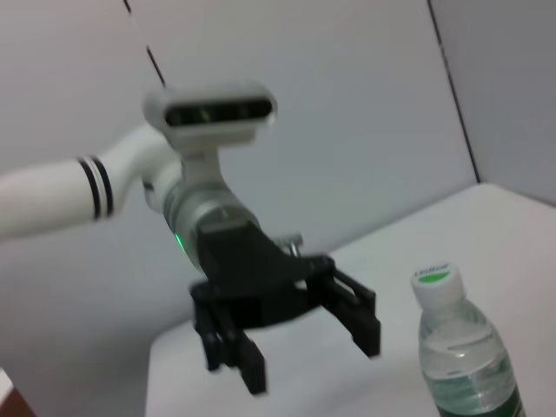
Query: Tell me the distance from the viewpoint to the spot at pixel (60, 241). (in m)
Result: 0.773 meters.
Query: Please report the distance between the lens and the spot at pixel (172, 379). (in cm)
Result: 71.1 centimeters.
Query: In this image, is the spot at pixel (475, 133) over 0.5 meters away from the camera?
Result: Yes.
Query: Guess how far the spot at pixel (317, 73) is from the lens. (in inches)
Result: 31.1 inches.
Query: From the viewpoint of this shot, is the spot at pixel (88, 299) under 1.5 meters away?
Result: Yes.
